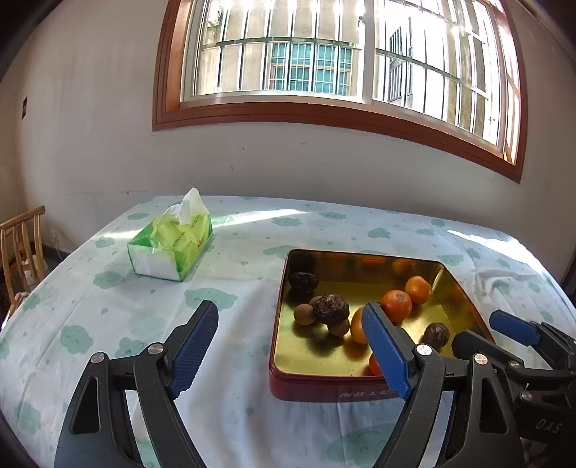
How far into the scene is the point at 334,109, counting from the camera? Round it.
approximately 57 centimetres
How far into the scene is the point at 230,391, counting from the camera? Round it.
approximately 16 centimetres
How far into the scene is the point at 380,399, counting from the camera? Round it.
approximately 15 centimetres
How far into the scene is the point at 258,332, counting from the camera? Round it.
approximately 23 centimetres
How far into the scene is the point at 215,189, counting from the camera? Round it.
approximately 73 centimetres
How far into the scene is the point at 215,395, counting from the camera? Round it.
approximately 15 centimetres
